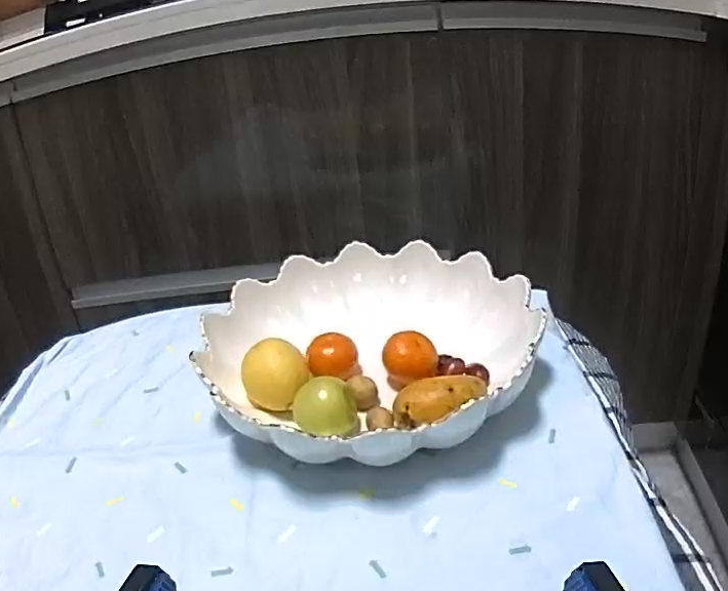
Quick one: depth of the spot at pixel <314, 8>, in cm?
The spot at pixel <314, 8> appears at a camera distance of 71.1 centimeters.
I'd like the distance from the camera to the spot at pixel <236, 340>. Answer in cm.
The spot at pixel <236, 340> appears at a camera distance of 55.4 centimeters.
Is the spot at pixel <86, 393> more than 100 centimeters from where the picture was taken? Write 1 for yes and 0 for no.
0
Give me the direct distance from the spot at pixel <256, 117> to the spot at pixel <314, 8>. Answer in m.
As the crow flies, the spot at pixel <256, 117> to the spot at pixel <314, 8> is 0.166 meters.
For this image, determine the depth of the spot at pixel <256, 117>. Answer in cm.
Along the camera's viewing axis, the spot at pixel <256, 117> is 80.1 centimeters out.
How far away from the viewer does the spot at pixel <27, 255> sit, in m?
The distance from the camera to the spot at pixel <27, 255> is 0.894 meters.
